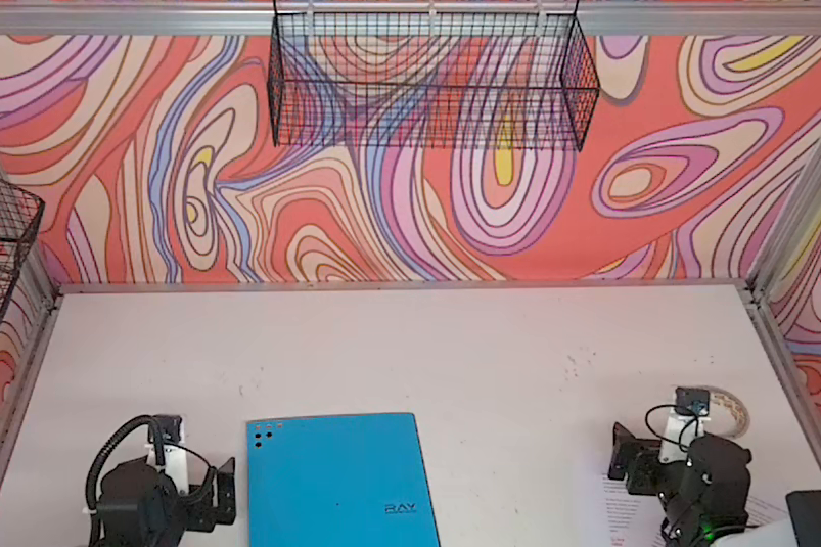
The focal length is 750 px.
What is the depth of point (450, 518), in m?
0.96
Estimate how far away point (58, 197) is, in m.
1.14
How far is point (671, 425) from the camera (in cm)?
87.3
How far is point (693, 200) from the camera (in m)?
1.17
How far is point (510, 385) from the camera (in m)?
1.12
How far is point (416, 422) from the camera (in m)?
1.06
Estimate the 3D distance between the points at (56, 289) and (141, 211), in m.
0.22
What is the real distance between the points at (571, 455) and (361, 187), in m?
0.50
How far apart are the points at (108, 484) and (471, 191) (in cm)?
70.1
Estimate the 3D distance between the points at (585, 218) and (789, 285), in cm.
36.0
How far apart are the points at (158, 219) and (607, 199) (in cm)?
70.4
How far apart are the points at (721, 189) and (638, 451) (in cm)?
50.9
